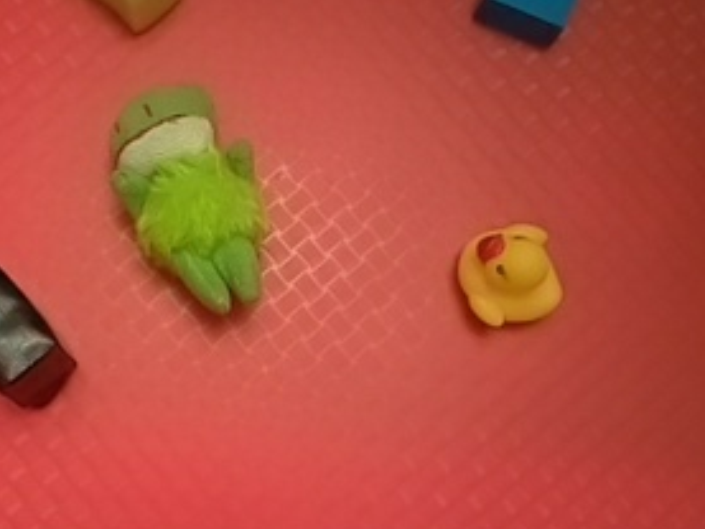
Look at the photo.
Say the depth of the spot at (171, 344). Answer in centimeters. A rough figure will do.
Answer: 28 centimeters
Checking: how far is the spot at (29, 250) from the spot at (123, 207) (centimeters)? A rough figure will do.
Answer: 4 centimeters
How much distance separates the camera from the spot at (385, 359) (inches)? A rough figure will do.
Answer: 11 inches
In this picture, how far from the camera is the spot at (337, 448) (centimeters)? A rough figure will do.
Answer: 28 centimeters
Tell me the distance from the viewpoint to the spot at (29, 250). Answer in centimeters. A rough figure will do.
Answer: 28 centimeters
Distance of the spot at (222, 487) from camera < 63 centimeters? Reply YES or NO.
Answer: YES
